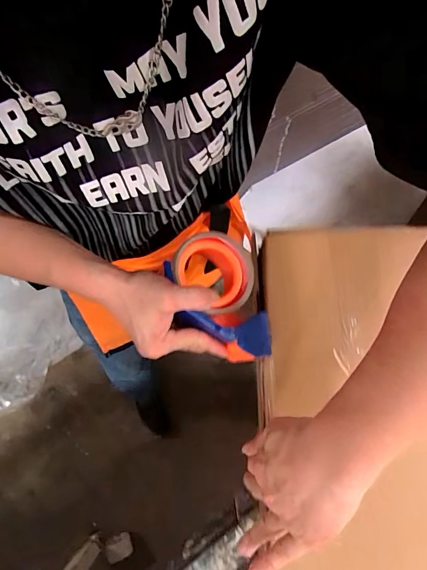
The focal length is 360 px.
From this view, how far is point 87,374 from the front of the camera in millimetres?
1325

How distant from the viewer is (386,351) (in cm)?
22.7

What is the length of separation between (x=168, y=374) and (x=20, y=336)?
1.741 feet

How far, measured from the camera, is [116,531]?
1.202 meters

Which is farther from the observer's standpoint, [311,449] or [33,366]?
[33,366]

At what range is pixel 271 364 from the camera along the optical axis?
0.374 meters

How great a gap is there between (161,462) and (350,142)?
1414 mm

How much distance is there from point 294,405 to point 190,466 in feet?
3.306

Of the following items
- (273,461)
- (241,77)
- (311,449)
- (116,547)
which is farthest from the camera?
(116,547)

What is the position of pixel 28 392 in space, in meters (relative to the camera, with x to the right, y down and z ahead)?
(-0.678, 0.395, 1.299)

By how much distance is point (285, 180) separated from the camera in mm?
1398

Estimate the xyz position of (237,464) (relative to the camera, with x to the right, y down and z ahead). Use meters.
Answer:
(0.085, 0.638, 1.246)

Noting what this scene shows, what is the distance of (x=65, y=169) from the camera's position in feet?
0.881

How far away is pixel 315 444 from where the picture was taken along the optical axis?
0.851ft

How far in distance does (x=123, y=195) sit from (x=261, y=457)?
0.852 ft

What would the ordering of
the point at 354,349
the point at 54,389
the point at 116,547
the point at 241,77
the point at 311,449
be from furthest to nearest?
1. the point at 54,389
2. the point at 116,547
3. the point at 354,349
4. the point at 311,449
5. the point at 241,77

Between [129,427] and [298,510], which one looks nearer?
[298,510]

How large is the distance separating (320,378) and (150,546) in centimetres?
118.3

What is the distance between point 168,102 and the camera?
0.256 m

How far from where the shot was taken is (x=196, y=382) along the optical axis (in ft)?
4.363

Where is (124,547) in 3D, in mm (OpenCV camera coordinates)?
(-298, 877, 1172)

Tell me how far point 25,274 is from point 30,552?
1325 mm
